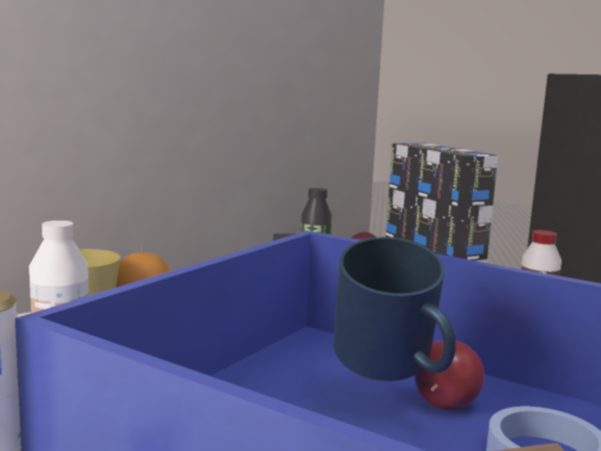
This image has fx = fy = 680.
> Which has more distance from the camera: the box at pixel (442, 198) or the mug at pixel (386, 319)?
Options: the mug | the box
the box
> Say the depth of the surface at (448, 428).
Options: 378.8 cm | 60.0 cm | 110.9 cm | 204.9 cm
60.0 cm
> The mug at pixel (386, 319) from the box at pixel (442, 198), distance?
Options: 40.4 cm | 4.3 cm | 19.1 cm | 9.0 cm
40.4 cm
